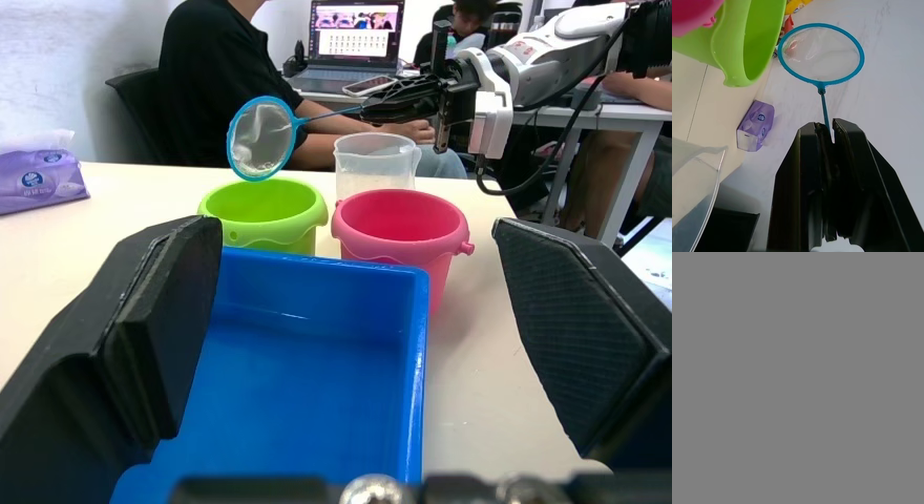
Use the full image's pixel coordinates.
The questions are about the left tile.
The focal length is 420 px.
> how far the seated person at pixel (x=226, y=84) from the point at (x=587, y=49)
No need to be exact.
29 in
> how far the point at (x=561, y=317) from the point at (x=306, y=409)
No need to be exact.
9 in
> how far the point at (x=360, y=460) from the point at (x=438, y=460)
No need to be exact.
2 in
> how far the point at (x=664, y=405) from the point at (x=273, y=427)
No need to be exact.
9 in
> How much more depth does the seated person at pixel (x=226, y=84) have than the point at (x=561, y=317)? No need to be exact.
33 in
> How much distance separates the camera from the point at (x=273, y=427)? No need to be exact.
10 in
